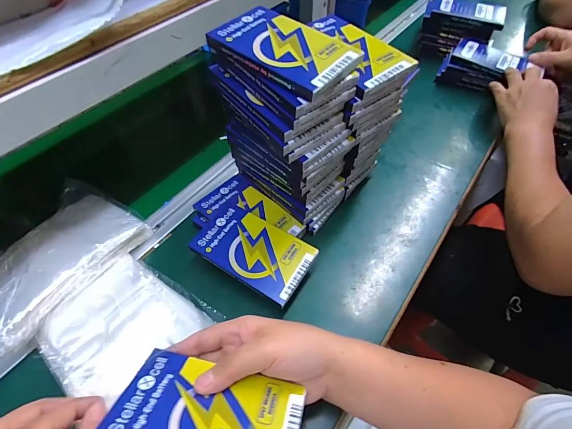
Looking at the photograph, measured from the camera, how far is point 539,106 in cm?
47.6

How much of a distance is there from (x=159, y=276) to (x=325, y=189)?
0.23m

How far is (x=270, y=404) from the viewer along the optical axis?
24.2cm

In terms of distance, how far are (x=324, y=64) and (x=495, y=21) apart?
1.746 ft

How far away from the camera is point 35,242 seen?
1.250 ft

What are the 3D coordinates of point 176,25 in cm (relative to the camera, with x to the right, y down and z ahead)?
(-11.7, -20.2, 34.5)

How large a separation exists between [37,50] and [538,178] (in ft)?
1.85

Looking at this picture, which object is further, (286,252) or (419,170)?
(419,170)

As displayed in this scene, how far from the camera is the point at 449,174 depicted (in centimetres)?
47.0

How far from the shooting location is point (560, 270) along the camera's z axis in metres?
0.36

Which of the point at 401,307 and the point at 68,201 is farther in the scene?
the point at 68,201

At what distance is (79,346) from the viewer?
32.3cm

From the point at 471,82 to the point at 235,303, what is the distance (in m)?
0.58

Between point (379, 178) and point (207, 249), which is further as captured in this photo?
point (379, 178)

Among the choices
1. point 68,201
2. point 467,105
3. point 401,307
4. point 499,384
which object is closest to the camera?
point 499,384

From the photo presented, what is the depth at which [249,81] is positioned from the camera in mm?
314

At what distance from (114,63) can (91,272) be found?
0.23 meters

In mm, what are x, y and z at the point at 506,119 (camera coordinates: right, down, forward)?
(347, -149, 507)

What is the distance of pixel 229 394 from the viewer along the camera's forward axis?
0.25 m

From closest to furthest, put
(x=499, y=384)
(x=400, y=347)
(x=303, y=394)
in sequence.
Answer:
1. (x=303, y=394)
2. (x=499, y=384)
3. (x=400, y=347)

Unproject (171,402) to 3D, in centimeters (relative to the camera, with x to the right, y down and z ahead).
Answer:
(-8.5, 13.9, 23.8)

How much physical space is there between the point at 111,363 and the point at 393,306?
0.30 meters

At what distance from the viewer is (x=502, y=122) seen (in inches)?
20.33
